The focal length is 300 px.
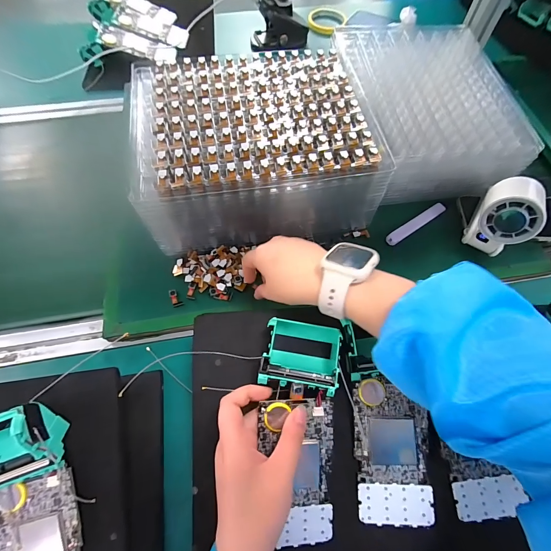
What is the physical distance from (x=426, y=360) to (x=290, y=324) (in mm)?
132

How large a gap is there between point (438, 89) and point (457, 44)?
0.389 feet

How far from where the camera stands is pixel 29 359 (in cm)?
36.0

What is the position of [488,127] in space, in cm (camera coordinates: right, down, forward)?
(30.0, -20.8, 42.0)

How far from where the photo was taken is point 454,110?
43.5 cm

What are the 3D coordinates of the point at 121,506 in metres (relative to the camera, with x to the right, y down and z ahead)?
(-0.139, 0.210, 0.265)

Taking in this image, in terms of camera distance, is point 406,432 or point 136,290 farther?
point 136,290

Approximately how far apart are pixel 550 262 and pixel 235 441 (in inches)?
18.74

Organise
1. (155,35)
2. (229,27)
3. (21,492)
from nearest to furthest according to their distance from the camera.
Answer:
(21,492)
(155,35)
(229,27)

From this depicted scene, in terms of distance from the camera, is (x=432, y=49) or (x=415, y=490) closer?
(x=415, y=490)

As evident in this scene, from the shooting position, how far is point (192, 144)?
0.34 metres

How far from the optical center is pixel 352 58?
18.40 inches

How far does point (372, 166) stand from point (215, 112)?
19.4cm

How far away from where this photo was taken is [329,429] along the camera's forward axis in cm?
25.9

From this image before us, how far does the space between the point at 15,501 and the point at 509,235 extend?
55.8 cm

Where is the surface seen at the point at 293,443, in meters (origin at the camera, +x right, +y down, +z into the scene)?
(0.015, 0.134, 0.232)

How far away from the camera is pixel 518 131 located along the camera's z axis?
1.349 ft

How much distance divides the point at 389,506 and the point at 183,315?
0.29 metres

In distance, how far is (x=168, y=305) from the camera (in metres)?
0.37

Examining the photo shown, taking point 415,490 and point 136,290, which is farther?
point 136,290

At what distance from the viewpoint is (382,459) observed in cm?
26.6

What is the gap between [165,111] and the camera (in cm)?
35.8

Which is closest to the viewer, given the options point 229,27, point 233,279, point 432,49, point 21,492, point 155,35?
point 21,492
